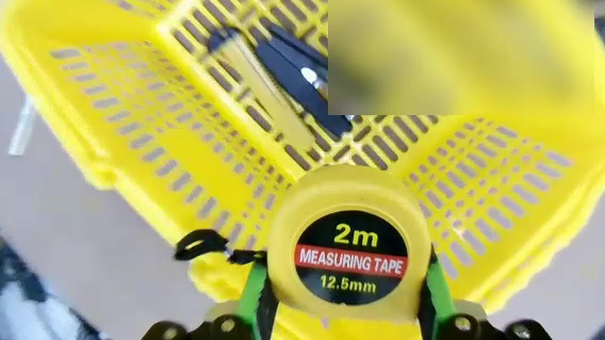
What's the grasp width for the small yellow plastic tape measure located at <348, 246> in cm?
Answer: approx. 5.2 cm
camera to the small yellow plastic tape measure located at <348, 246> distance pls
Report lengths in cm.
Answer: approx. 11.9 cm
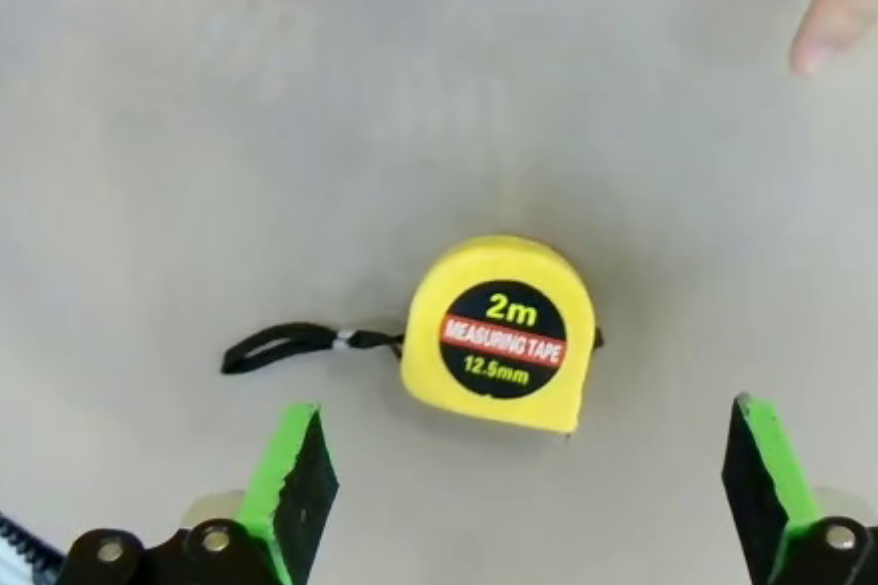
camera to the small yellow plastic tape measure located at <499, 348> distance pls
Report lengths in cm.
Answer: approx. 22.1 cm
